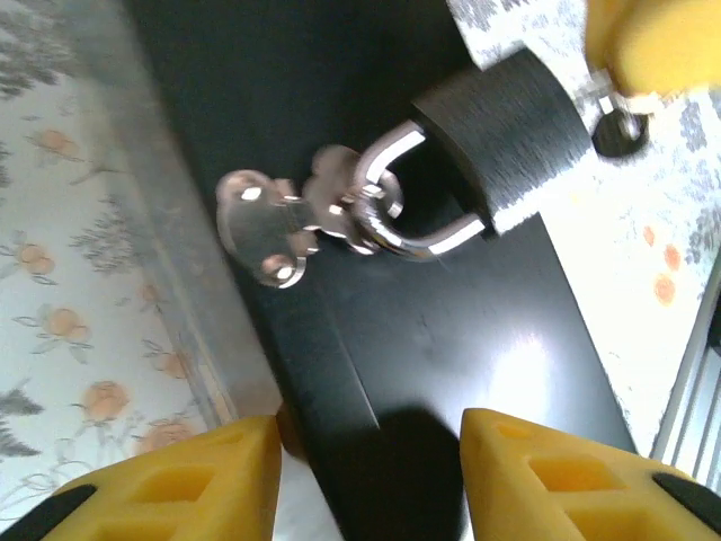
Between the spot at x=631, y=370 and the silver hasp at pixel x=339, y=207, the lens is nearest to the silver hasp at pixel x=339, y=207.
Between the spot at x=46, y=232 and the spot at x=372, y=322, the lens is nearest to the spot at x=372, y=322.
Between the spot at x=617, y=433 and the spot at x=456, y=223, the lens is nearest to the spot at x=456, y=223.
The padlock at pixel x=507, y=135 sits 8.4 cm from the camera.
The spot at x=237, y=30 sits 8.9 cm from the camera.
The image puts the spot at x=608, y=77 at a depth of 9.7 cm.
